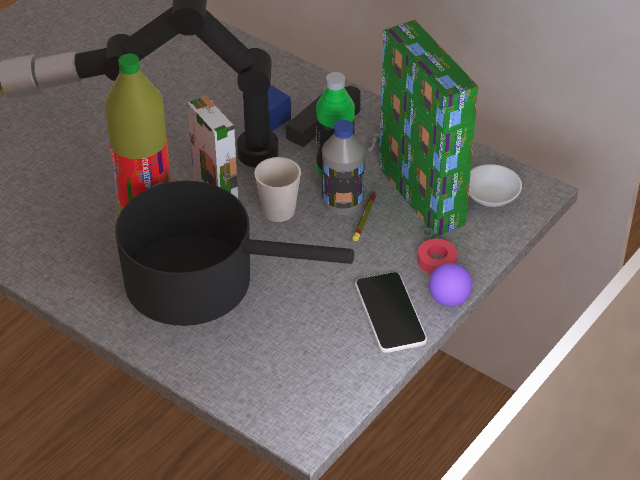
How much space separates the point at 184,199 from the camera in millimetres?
2329

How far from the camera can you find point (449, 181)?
7.567 feet

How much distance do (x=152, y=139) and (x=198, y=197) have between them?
0.401ft

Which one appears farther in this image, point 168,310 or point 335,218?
point 335,218

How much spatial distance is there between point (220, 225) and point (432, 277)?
1.144ft

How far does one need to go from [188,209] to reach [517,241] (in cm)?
52.2

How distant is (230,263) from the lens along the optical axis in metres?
2.197

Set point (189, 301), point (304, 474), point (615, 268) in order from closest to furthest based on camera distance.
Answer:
point (304, 474) → point (189, 301) → point (615, 268)

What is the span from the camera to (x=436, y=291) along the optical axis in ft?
7.348

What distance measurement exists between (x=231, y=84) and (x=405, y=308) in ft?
2.021

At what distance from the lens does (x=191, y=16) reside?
228.2cm

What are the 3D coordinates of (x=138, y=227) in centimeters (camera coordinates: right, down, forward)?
(-28.1, -1.9, 231.8)

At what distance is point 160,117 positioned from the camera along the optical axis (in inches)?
88.93

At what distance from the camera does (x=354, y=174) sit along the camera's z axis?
7.743 feet

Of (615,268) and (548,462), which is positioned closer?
(548,462)

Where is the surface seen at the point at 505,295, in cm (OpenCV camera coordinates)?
(38.3, 11.4, 308.8)

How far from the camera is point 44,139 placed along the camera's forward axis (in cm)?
255.0
